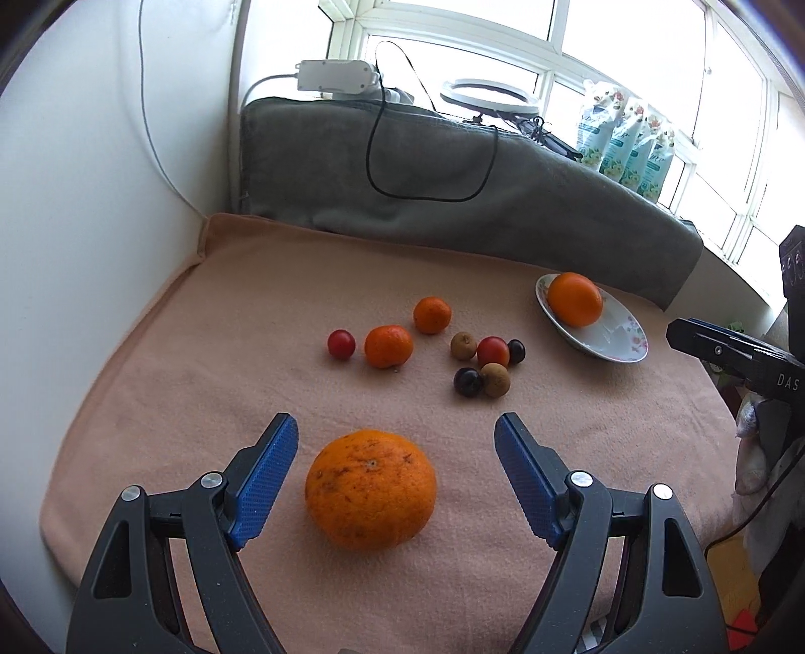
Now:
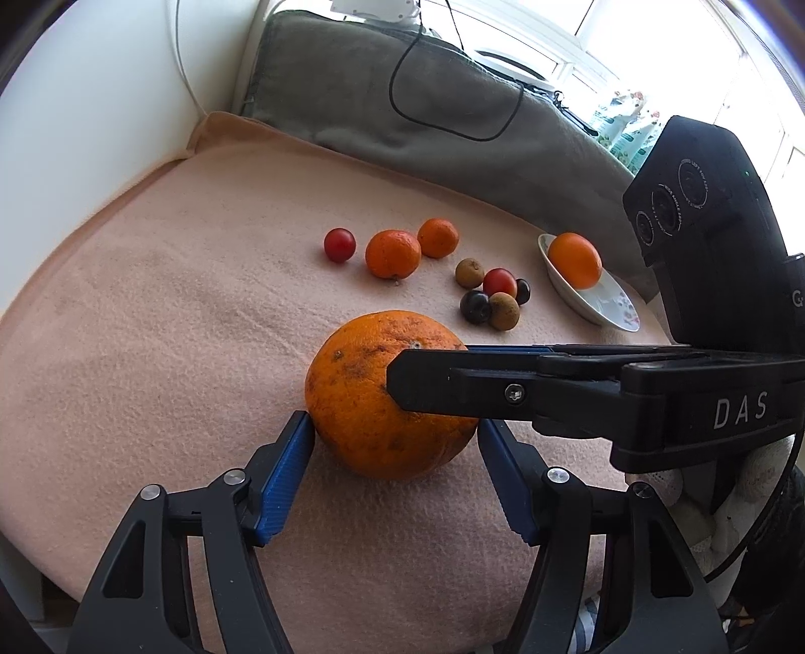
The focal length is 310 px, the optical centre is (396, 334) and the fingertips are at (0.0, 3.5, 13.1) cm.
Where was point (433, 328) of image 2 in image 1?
[386, 446]
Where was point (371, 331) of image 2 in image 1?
[339, 456]
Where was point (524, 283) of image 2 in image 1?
[517, 344]
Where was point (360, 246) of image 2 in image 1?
[359, 342]
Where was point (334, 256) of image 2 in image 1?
[338, 356]
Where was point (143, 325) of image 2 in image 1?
[192, 439]
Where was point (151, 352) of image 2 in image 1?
[202, 461]
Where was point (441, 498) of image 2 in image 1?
[429, 555]
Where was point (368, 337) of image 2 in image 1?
[337, 461]
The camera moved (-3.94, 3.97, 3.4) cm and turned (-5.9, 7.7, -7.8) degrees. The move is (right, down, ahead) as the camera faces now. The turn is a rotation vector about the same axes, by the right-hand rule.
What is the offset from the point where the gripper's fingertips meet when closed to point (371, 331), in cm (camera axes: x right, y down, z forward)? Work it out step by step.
Match in image 1: (339, 456)
Lens distortion: too large to triangulate
Estimated depth ≈ 11.3 cm
Right of the camera = (x − centre x) × depth ÷ focal length = (371 − 396) × 11.3 ÷ 310 = -0.9 cm
Down from the camera = (y − centre y) × depth ÷ focal length = (331 − 334) × 11.3 ÷ 310 = -0.1 cm
Offset = (right, down, depth) − fingertips = (-0.9, -0.1, 11.3) − (0.0, 3.5, 13.1) = (-0.9, -3.6, -1.8) cm
Between the fingers? no
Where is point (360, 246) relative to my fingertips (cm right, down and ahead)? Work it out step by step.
Match in image 1: (359, 342)
Lens distortion: small
Corrected for the turn = (359, 342) rotated by (5.9, -7.7, 7.8) degrees = (317, 302)
Parallax in y = 302 − 246 = 56 px
Pixels from centre = 302 − 334 = -32 px
Depth = (focal length × move down − pixels from centre × move ahead) ÷ parallax = (310 × 3.97 − (-32) × 3.4) ÷ 56 = (1230.7 − (-108.8)) ÷ 56 = 1339.5 ÷ 56 = 23.9 cm
Right of the camera ≈ -2.9 cm
Down from the camera ≈ -7.0 cm
Offset = (right, down, depth) − fingertips = (-2.9, -7.0, 23.9) − (0.0, 3.5, 13.1) = (-2.9, -10.5, 10.8) cm
Between the fingers? no
